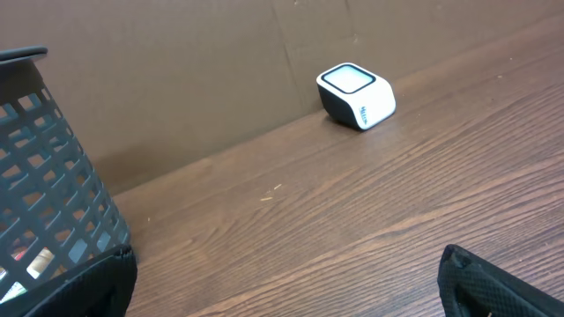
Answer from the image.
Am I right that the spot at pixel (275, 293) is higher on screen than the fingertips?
No.
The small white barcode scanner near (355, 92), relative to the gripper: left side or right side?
The small white barcode scanner near (355, 92) is positioned to the gripper's right.
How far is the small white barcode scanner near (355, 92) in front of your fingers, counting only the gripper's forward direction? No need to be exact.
The approach-axis offset between the TCP and the small white barcode scanner near (355, 92) is 0.42 m.
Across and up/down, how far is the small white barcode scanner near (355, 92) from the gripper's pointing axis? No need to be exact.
Aligning the claw with the small white barcode scanner near (355, 92) in the end effector's frame takes 0.12 m right and 0.04 m down.
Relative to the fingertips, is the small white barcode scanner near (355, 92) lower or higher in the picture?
In the picture, the small white barcode scanner near (355, 92) appears higher than the fingertips.
